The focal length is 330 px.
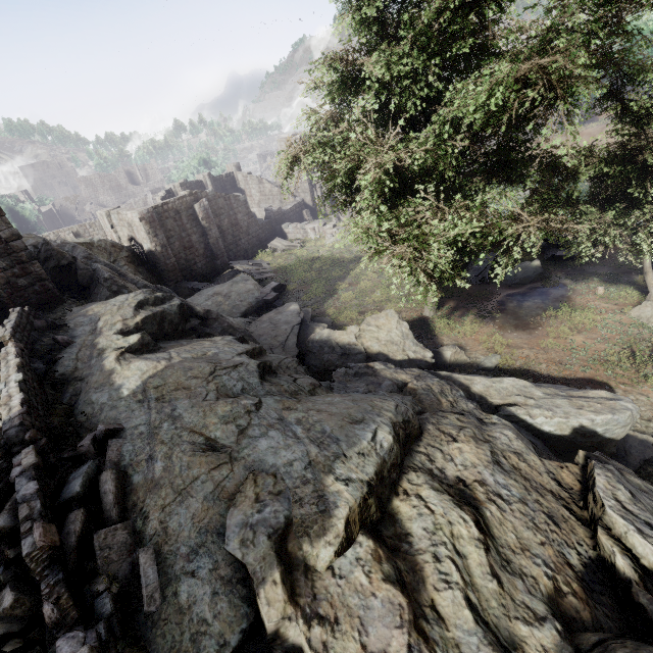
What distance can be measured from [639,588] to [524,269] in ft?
54.7

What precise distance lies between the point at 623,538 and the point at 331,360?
9.48 m

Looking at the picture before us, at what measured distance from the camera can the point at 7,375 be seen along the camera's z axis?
586 centimetres

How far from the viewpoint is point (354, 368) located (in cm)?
914

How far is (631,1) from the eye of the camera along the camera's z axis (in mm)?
7277

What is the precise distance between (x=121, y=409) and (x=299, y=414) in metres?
3.29

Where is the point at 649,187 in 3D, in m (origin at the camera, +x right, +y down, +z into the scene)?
(10.28, -4.44, 10.40)

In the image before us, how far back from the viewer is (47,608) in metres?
2.93

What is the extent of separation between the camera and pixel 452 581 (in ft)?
11.4

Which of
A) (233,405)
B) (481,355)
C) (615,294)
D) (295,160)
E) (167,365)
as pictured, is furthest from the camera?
(615,294)

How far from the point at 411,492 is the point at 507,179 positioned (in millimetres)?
10477

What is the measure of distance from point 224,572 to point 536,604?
10.8ft

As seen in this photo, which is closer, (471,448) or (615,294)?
(471,448)

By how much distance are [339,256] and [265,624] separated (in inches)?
1024

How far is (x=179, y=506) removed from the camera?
13.4ft

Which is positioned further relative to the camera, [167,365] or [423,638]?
[167,365]

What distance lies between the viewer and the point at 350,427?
485 cm

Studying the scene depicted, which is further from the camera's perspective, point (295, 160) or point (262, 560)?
point (295, 160)

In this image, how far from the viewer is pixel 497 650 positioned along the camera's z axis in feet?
9.86

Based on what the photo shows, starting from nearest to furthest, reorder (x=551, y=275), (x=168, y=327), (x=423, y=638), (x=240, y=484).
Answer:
(x=423, y=638) < (x=240, y=484) < (x=168, y=327) < (x=551, y=275)

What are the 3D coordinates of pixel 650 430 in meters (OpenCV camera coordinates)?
(9.01, 2.88, 9.09)

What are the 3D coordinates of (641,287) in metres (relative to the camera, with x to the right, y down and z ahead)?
(14.08, -1.76, 14.61)

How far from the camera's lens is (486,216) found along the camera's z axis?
10438 millimetres
